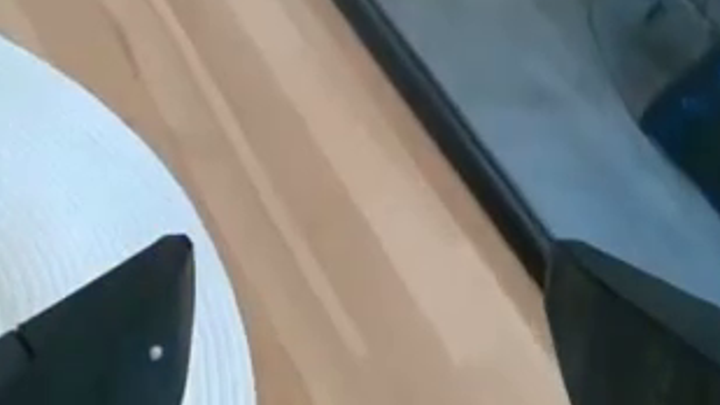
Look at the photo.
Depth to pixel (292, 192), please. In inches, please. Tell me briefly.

Pixel (292, 192) sits 16.4 in from the camera.

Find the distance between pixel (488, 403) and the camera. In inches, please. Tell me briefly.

Pixel (488, 403) lies at roughly 15.8 in from the camera.

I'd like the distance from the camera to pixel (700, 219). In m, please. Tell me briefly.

The distance from the camera to pixel (700, 219) is 2.476 m.

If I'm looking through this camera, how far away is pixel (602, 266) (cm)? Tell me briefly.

The z-distance from the camera to pixel (602, 266) is 9.7 cm.

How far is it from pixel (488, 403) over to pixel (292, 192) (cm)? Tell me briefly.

Pixel (292, 192) lies at a distance from pixel (488, 403) of about 15.1 cm.

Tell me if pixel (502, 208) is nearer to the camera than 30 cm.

no

